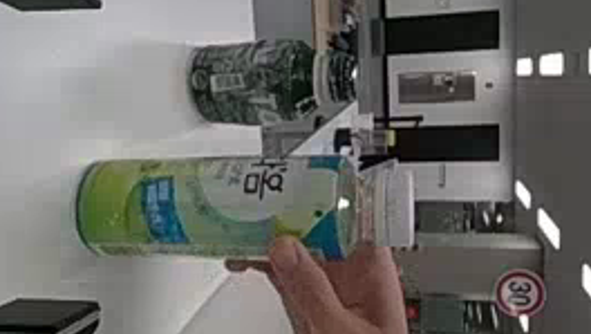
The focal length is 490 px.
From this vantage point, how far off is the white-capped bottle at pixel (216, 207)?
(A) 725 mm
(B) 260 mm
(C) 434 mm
B
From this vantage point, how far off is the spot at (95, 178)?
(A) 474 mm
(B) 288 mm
B
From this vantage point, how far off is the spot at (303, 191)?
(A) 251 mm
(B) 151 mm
A
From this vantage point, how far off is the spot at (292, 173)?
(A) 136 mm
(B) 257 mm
B
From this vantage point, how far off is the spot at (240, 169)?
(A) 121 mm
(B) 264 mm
B
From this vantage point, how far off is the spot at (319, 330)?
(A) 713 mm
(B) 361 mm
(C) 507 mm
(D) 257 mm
D
